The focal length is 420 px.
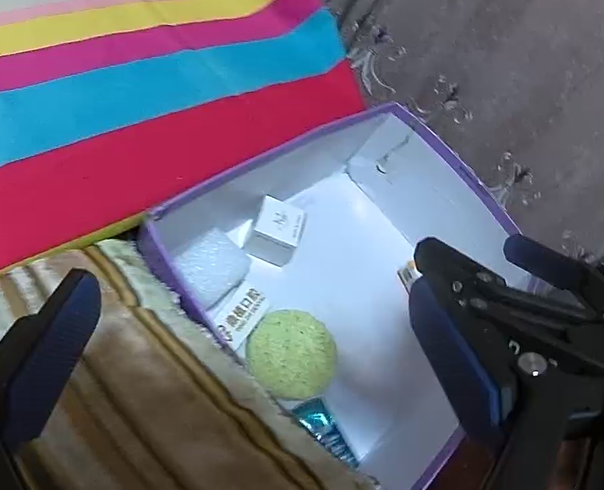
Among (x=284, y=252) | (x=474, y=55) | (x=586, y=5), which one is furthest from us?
(x=474, y=55)

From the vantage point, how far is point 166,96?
0.319m

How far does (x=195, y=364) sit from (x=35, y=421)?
11.7cm

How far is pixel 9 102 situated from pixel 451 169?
16.04 inches

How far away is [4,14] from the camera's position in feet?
0.893

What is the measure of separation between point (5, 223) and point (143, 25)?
0.832 ft

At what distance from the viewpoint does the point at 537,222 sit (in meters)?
1.012

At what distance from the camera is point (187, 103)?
0.326 m

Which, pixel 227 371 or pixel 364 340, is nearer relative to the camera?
pixel 227 371

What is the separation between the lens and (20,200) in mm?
219

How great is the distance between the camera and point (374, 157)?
44.2cm

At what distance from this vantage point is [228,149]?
32.4 cm

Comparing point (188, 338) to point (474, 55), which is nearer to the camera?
point (188, 338)

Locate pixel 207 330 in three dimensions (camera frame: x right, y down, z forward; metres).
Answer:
(-0.049, 0.047, 0.217)

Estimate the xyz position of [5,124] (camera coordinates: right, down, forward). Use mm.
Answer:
(-208, -77, 233)

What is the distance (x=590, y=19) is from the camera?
0.638 m

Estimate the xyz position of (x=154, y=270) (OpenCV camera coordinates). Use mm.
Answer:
(-87, 17, 241)

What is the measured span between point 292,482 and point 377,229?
0.346 meters

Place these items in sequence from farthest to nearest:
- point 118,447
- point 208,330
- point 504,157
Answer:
point 504,157 → point 208,330 → point 118,447

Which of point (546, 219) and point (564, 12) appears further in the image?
point (546, 219)

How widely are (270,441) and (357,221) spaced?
1.112ft

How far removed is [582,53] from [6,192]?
1.006 m

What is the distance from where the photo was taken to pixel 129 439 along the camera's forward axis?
0.149 metres
